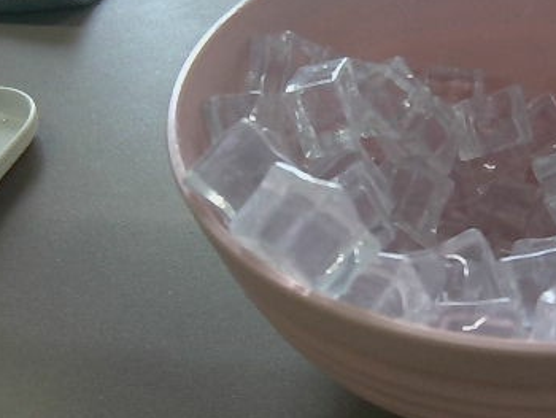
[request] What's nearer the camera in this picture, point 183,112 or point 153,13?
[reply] Point 183,112.
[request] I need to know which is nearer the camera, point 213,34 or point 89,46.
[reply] Point 213,34.
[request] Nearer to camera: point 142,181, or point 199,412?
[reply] Point 199,412.
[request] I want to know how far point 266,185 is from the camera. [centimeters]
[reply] 17 cm.
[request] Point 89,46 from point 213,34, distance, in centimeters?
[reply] 24 cm.
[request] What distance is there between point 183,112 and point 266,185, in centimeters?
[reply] 5 cm.
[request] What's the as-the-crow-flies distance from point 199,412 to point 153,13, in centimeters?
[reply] 30 cm.
